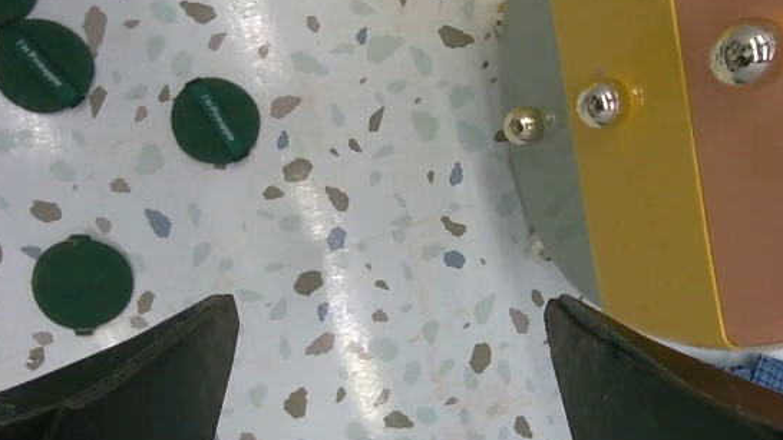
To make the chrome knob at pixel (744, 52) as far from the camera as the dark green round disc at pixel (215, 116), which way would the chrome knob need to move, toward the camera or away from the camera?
Away from the camera
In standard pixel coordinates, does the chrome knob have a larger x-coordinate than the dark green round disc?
Yes
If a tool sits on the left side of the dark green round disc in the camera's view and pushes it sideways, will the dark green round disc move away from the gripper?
No
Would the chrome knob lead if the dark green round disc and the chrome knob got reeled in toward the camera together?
Yes
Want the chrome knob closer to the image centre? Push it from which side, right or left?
Right
